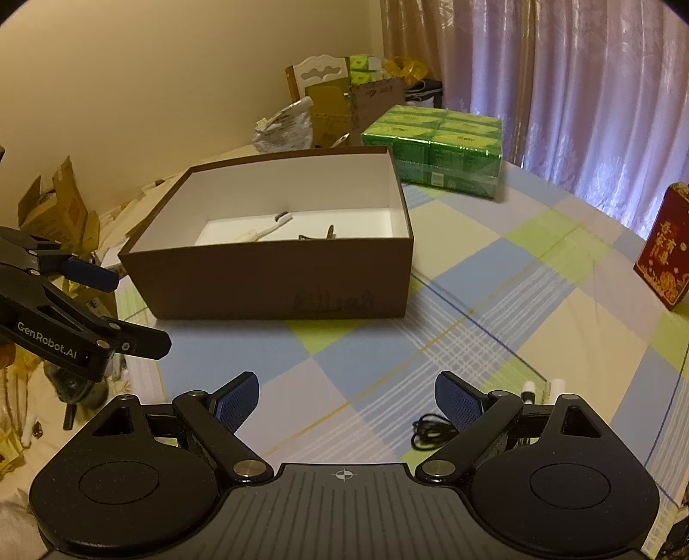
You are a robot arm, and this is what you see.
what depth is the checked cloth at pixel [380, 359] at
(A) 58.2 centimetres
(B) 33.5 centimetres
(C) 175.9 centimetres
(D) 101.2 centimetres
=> (B) 33.5 centimetres
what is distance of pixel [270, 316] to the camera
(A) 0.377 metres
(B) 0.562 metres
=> (A) 0.377 metres
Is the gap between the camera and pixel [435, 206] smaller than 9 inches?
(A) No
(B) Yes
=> (A) No
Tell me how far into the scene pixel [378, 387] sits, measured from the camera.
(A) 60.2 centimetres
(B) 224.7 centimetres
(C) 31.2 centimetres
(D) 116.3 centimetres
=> (C) 31.2 centimetres
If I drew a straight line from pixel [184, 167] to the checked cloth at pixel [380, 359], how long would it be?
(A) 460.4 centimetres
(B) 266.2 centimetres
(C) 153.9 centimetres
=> (C) 153.9 centimetres
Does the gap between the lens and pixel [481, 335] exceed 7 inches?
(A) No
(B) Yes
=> (B) Yes
